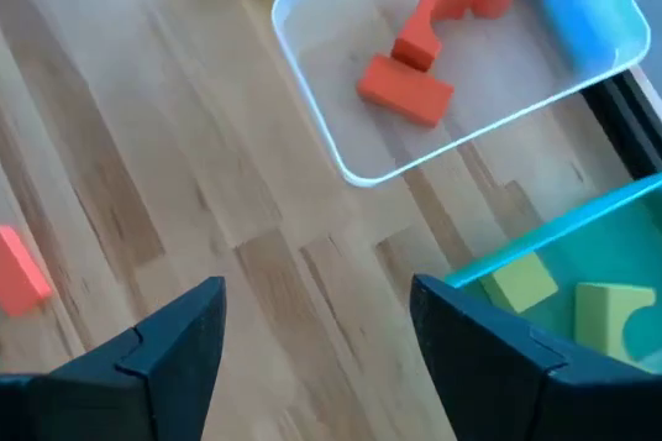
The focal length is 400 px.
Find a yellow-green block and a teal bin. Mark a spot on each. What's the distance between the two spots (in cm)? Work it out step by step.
Yellow-green block: at (519, 284), depth ≈ 24.9 cm
Teal bin: at (604, 245), depth ≈ 28.0 cm
Difference in the image plane ≈ 8.3 cm
Depth difference = 28.0 - 24.9 = 3.1 cm
Distance = sqrt(difference in the image plane^2 + depth difference^2) = sqrt(8.3^2 + 3.1^2) = 8.9 cm
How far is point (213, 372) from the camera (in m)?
0.092
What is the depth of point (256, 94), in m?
0.301
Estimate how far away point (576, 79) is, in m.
0.288
